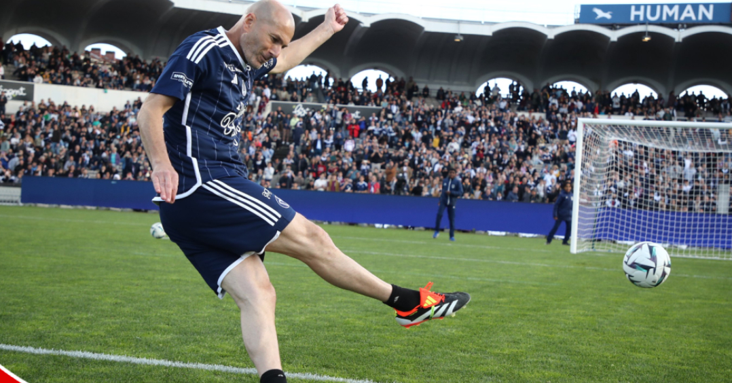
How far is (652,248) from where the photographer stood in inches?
250

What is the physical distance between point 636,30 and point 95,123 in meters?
22.7

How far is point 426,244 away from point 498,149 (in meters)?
11.1

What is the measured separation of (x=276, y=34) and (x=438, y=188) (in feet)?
59.1

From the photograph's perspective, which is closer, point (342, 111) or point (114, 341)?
point (114, 341)

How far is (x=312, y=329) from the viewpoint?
483 centimetres

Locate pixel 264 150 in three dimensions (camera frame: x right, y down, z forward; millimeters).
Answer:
(-3704, -1503, 24819)

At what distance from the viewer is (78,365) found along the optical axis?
12.1 ft

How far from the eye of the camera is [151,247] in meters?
10.6

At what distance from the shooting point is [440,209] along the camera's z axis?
17.3 metres

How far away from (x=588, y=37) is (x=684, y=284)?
2434 cm

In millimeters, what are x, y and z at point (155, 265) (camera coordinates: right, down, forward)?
(-2573, 912, 8365)

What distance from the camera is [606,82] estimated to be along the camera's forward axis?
33376 millimetres

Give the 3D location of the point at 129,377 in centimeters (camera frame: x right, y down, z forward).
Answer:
(-121, 95, 350)

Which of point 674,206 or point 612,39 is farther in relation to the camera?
point 612,39

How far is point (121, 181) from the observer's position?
2166 centimetres

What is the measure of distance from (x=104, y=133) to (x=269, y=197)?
81.6ft

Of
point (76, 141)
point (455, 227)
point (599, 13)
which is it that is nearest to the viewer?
point (455, 227)

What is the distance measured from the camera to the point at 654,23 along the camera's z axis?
3054 centimetres

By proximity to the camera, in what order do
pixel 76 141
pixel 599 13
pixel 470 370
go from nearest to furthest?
pixel 470 370
pixel 76 141
pixel 599 13

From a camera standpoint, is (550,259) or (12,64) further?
(12,64)

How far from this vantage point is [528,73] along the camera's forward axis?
3385 centimetres

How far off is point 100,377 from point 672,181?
16.3 m
